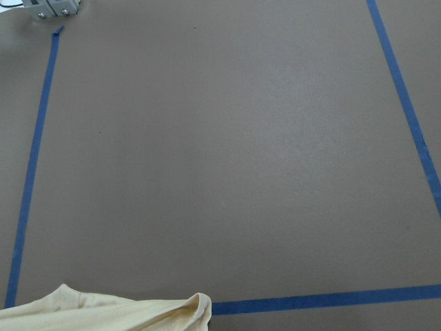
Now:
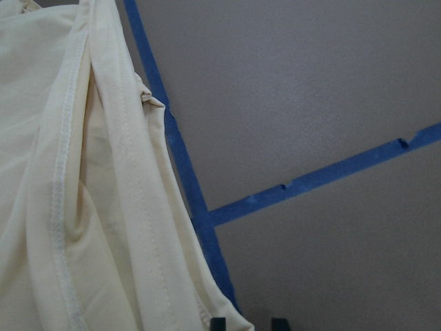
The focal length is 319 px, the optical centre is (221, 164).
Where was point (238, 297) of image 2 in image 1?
out of view
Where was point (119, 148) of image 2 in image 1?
out of view
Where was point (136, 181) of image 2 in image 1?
out of view
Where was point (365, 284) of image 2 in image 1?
out of view
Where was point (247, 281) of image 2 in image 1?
out of view
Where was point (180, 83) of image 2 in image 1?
[40, 208]
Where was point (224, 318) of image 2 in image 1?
out of view
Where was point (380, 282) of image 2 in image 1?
out of view
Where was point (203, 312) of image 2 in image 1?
out of view
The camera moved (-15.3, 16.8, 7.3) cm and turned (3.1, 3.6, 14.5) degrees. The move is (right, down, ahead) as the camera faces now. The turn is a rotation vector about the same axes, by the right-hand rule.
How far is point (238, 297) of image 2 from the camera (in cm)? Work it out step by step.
In image 1: out of view, so can't triangulate
Estimated depth ≈ 16.8 cm
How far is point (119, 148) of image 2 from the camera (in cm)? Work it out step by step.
In image 1: out of view, so can't triangulate
Estimated depth ≈ 19.7 cm
